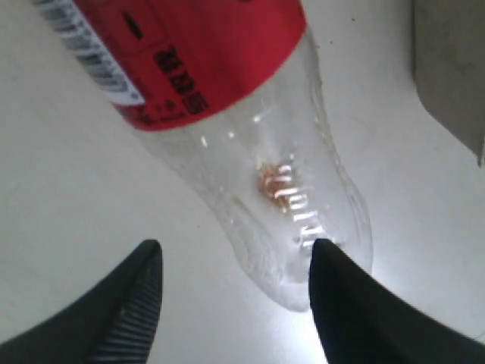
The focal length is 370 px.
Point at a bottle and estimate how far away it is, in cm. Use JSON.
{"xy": [214, 79], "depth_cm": 8.8}
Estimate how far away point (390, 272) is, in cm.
28.5
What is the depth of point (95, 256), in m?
0.190
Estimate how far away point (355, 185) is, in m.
0.218
